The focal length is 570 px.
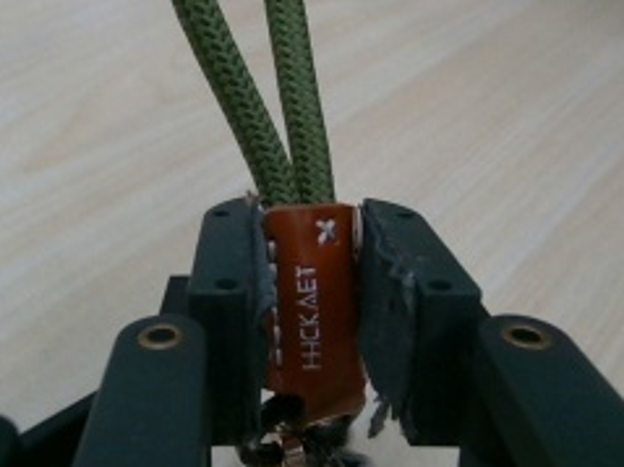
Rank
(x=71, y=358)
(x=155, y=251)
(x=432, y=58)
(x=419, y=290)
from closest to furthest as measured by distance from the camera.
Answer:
1. (x=419, y=290)
2. (x=71, y=358)
3. (x=155, y=251)
4. (x=432, y=58)

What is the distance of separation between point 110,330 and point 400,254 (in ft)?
0.319

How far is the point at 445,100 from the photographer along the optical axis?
9.24 inches

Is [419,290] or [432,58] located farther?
[432,58]

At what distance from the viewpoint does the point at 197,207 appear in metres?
0.181

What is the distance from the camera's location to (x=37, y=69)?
0.717 ft

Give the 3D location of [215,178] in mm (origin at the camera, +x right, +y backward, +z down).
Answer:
(-33, -191, -19)

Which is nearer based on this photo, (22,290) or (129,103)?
(22,290)

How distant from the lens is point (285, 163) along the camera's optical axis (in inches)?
3.71

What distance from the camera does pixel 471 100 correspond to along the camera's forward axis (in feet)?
0.776

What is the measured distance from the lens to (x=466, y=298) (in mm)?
75

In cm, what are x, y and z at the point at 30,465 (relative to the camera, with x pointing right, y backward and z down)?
(-3.1, -6.1, 2.5)

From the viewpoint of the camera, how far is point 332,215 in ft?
0.306

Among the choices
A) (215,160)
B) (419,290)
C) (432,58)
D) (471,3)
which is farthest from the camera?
(471,3)

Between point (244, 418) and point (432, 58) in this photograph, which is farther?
point (432, 58)

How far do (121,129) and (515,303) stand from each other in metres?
0.145

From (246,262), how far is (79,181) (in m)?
0.125

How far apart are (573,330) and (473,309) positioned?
0.361 ft

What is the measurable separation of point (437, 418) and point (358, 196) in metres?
0.120

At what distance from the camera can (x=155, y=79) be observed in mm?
223

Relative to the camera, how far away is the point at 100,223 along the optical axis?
6.79 inches

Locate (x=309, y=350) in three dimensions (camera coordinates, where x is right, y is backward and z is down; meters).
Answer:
(-0.001, -0.093, 0.019)

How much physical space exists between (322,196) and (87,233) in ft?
0.336
